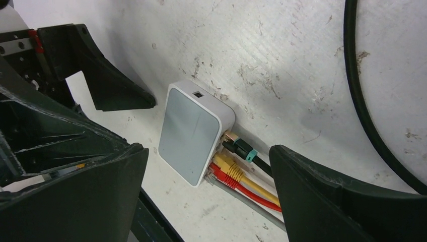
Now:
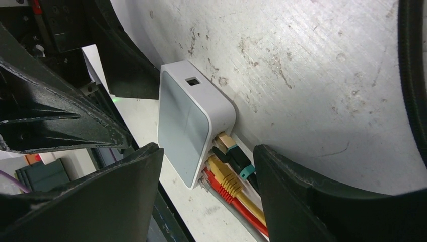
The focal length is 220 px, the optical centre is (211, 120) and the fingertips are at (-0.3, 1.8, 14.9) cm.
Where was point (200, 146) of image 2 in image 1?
[209, 144]
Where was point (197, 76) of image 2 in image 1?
[202, 91]
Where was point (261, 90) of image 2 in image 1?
[257, 102]
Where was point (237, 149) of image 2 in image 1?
[241, 141]
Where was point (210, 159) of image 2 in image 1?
[216, 155]
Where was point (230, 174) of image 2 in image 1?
[234, 163]
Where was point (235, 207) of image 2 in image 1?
[239, 192]
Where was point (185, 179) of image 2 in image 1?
[190, 178]
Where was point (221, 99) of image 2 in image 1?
[225, 106]
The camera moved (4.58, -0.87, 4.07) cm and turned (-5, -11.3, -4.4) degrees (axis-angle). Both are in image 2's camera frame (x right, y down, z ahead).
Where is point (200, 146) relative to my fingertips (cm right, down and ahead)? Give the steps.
Match in image 1: (209, 144)
Lens distortion: small
Corrected for the turn = (209, 144) rotated by (5, 11.3, 4.4) degrees = (252, 126)
Parallax in x = 252 - 200 = 52 px
Pixels from centre = 252 - 211 = 41 px
Depth = (focal length · move right - pixels from centre · move ahead) / parallax = (220 · 4.58 - 41 · 4.07) / 52 = (1007.6 - 166.87) / 52 = 840.73 / 52 = 16.2 cm
Right of the camera = (x - centre x) · depth / focal length = (200 - 211) · 16.2 / 220 = -0.8 cm
Down from the camera = (y - centre y) · depth / focal length = (146 - 120) · 16.2 / 220 = 1.9 cm
From the fingertips = (right, down, depth) - fingertips = (-0.8, 1.9, 16.2) - (-0.3, 1.8, 14.9) = (-0.5, 0.1, 1.3) cm
Between the fingers? maybe
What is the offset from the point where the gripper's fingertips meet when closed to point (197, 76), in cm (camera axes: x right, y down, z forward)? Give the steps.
Match in image 1: (202, 91)
Lens distortion: small
Corrected for the turn = (202, 91) rotated by (5, 11.3, 4.4) degrees = (249, 72)
Parallax in x = 249 - 197 = 52 px
Pixels from centre = 249 - 211 = 38 px
Depth = (focal length · move right - pixels from centre · move ahead) / parallax = (220 · 4.58 - 38 · 4.07) / 52 = (1007.6 - 154.66) / 52 = 852.94 / 52 = 16.4 cm
Right of the camera = (x - centre x) · depth / focal length = (197 - 211) · 16.4 / 220 = -1.0 cm
Down from the camera = (y - centre y) · depth / focal length = (76 - 120) · 16.4 / 220 = -3.3 cm
From the fingertips = (right, down, depth) - fingertips = (-1.0, -3.3, 16.4) - (-0.3, 1.8, 14.9) = (-0.7, -5.1, 1.5) cm
Between the fingers? no
